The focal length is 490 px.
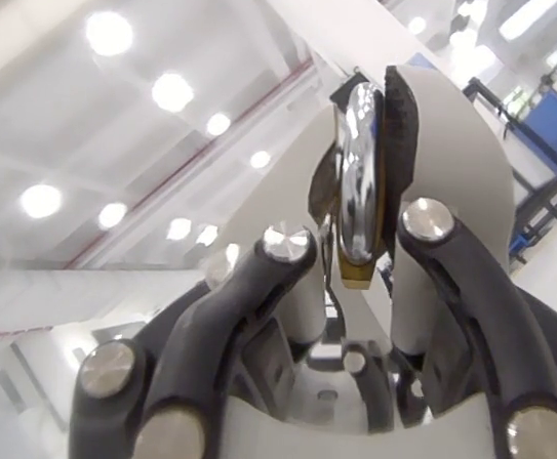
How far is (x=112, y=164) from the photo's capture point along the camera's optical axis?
4.29 m

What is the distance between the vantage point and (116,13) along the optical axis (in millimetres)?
2956

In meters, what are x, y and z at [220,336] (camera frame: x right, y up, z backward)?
(-0.009, -0.016, -0.084)

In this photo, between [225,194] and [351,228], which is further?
[225,194]

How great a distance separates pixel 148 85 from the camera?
3.68 metres

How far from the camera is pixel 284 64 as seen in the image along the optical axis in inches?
172.04

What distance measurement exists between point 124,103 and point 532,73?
390.6cm

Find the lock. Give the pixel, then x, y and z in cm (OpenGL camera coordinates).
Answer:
(353,168), at (1.5, 1.3, -10.6)

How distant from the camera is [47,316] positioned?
4.84 metres

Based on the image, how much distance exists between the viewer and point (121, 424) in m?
0.08

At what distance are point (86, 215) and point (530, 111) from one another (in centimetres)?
402.1

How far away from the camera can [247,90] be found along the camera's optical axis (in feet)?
14.61

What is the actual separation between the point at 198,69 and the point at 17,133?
1.26 metres

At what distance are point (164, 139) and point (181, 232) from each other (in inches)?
63.97

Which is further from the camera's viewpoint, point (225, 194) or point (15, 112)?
point (225, 194)

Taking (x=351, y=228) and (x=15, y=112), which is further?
(x=15, y=112)

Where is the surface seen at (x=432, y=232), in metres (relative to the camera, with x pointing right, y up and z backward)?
(0.026, -0.001, -0.086)

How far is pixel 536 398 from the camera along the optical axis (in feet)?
0.22
